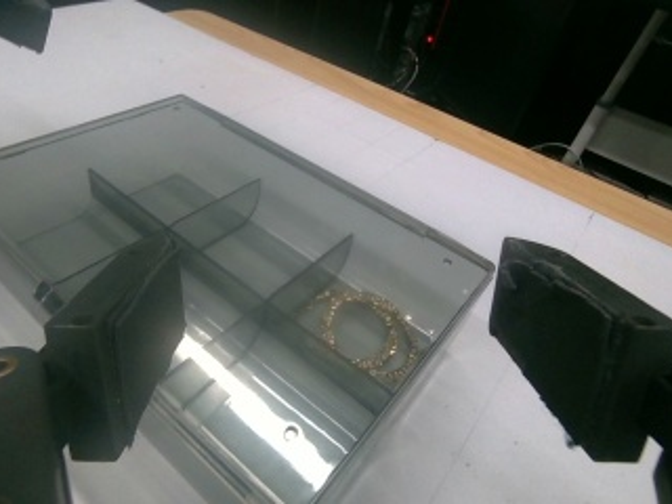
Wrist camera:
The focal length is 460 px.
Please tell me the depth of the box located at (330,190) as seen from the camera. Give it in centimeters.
20.8 centimetres
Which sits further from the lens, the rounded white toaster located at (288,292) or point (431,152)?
There isn't a rounded white toaster in this view.
